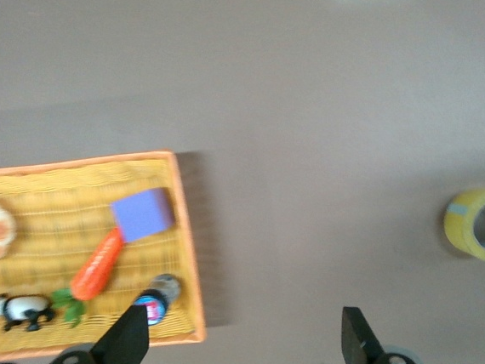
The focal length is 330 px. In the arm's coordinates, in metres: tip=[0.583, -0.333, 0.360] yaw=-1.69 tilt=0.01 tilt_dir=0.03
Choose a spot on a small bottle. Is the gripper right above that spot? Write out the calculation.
Small bottle: at (161, 296)
Going straight down, the gripper lands at: (260, 224)
Offset right in the image ≈ -0.138 m
Offset up in the image ≈ -0.088 m
Image right, in the arm's axes = (cos(yaw), sin(yaw)) = (cos(-1.69), sin(-1.69)) = (-0.119, -0.993)
Image up, in the arm's axes = (-sin(yaw), cos(yaw)) = (0.993, -0.119)
Move = offset right * image right + offset up * image up = -0.138 * (-0.119, -0.993) + (-0.088) * (0.993, -0.119) = (-0.071, 0.148) m
Target = tip + move = (0.583, -0.333) + (-0.071, 0.148) = (0.512, -0.185) m
Distance to move = sqrt((-0.071)^2 + 0.148^2) = 0.164 m
Lined up (within 0.02 m)? 0.164 >= 0.02, so no
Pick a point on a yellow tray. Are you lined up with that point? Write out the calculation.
Yellow tray: at (174, 249)
Going straight down, the gripper lands at: (260, 224)
Offset right in the image ≈ -0.137 m
Offset up in the image ≈ -0.037 m
Image right, in the arm's axes = (cos(yaw), sin(yaw)) = (cos(-1.69), sin(-1.69)) = (-0.119, -0.993)
Image up, in the arm's axes = (-sin(yaw), cos(yaw)) = (0.993, -0.119)
Move = offset right * image right + offset up * image up = -0.137 * (-0.119, -0.993) + (-0.037) * (0.993, -0.119) = (-0.020, 0.140) m
Target = tip + move = (0.583, -0.333) + (-0.020, 0.140) = (0.563, -0.193) m
Distance to move = sqrt((-0.020)^2 + 0.140^2) = 0.141 m
Lined up (within 0.02 m)? 0.141 >= 0.02, so no
